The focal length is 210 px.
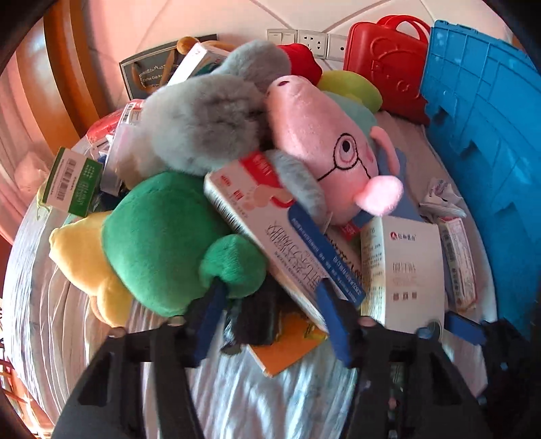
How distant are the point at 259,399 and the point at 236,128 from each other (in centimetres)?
19.8

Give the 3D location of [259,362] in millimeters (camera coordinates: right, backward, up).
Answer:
(-8, -134, -101)

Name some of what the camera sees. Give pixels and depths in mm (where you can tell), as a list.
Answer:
- red case (382, 64)
- green plush (162, 243): 104 mm
- grey plush (202, 128): 101 mm

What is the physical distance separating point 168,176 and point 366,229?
0.526 feet

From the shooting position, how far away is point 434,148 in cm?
31.1

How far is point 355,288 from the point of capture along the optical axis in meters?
0.132

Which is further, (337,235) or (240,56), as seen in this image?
(337,235)

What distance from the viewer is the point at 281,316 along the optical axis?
14.9 centimetres

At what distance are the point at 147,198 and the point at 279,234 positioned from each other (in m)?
0.081

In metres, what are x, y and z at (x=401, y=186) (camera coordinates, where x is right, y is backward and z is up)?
(0.083, -0.110, 0.027)

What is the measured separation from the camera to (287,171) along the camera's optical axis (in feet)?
0.379

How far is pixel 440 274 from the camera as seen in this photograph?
12.7 centimetres

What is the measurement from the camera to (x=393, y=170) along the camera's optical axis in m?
0.173

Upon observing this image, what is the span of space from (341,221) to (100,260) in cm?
18.4

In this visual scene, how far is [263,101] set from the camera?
0.111 m

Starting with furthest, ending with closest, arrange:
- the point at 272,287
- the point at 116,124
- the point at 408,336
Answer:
the point at 116,124, the point at 272,287, the point at 408,336

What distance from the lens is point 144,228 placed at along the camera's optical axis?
0.104 m

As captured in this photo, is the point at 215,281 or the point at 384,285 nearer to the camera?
the point at 215,281
